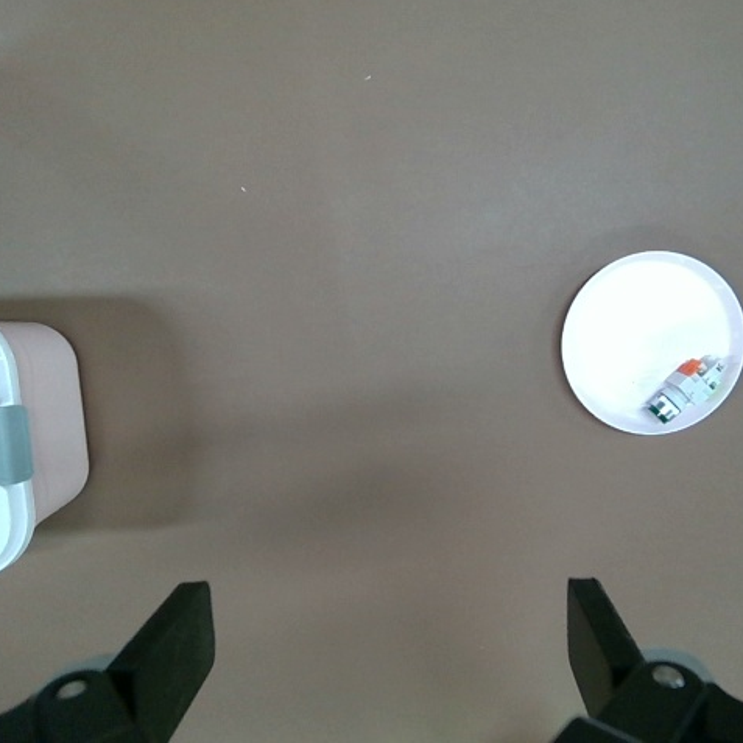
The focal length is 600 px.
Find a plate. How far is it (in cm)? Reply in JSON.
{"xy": [639, 331], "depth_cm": 61.7}
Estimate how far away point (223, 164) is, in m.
0.608
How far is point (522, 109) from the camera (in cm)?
59.5
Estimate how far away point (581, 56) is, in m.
0.587
